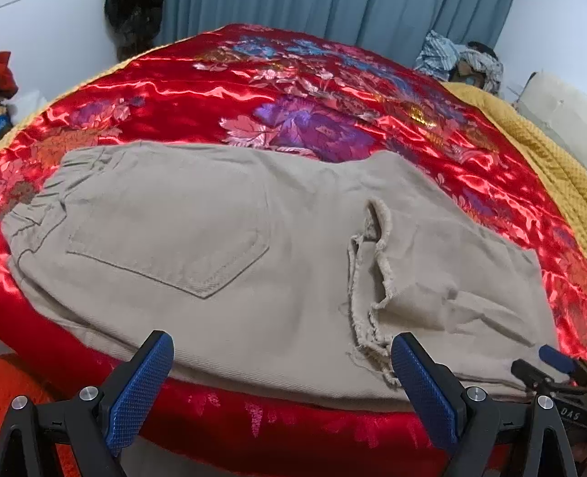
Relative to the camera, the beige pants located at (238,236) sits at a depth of 179 mm.
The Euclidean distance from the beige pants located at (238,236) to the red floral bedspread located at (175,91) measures 360 mm.
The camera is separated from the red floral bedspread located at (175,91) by 390 mm.
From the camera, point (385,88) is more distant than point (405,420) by 563 mm.
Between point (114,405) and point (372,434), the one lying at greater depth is point (372,434).
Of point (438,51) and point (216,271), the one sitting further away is point (438,51).
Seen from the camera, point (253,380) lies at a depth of 116 mm.
